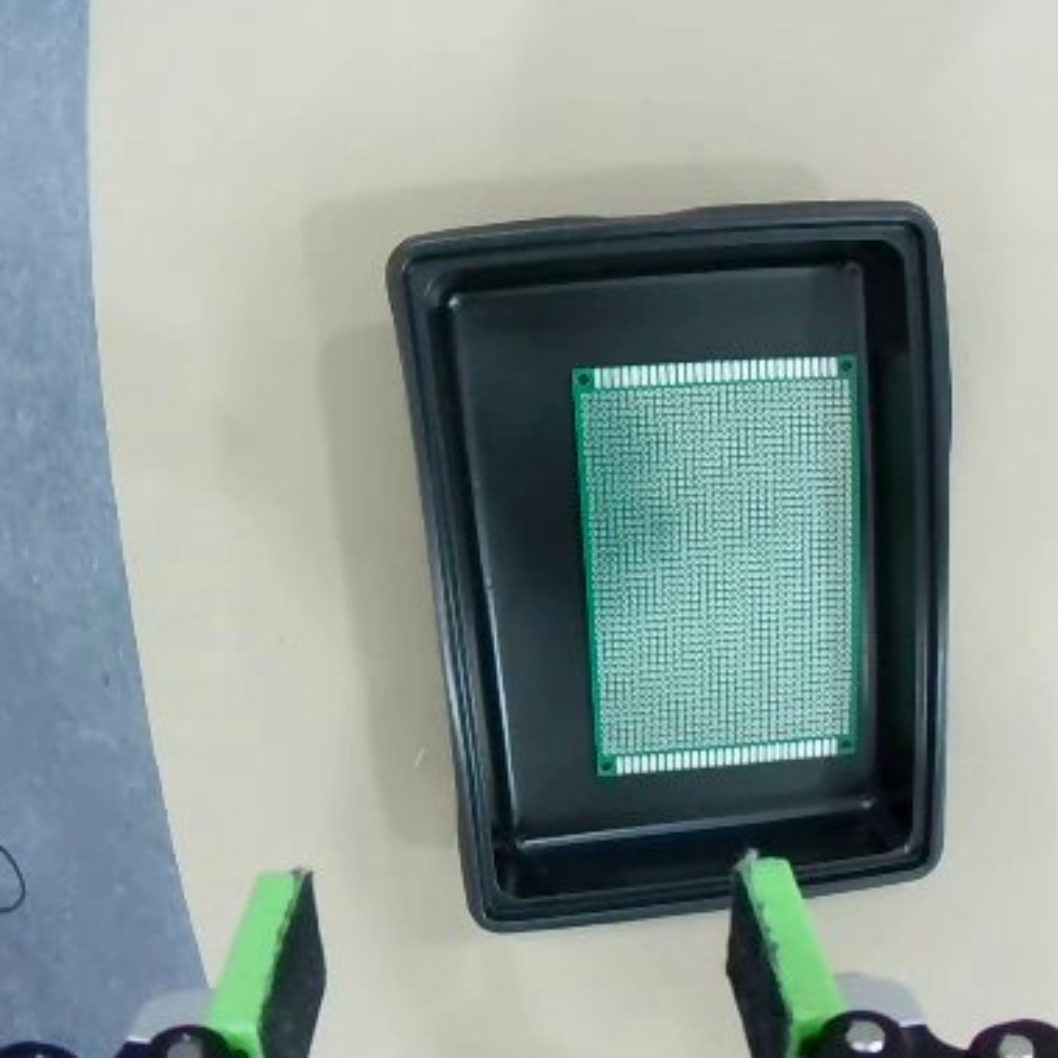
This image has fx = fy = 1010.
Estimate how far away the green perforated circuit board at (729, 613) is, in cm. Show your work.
Actual size ≈ 11.9 cm
Edge pixels: (714, 360), (739, 764)
Apparent size = sqrt((739 - 714)^2 + (764 - 360)^2) = 405 px
Depth = focal length * actual size / apparent size = 1010 * 11.9 / 405 = 29.7 cm
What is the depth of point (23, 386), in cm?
110.1
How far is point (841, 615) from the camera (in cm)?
28.4
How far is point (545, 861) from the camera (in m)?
0.295
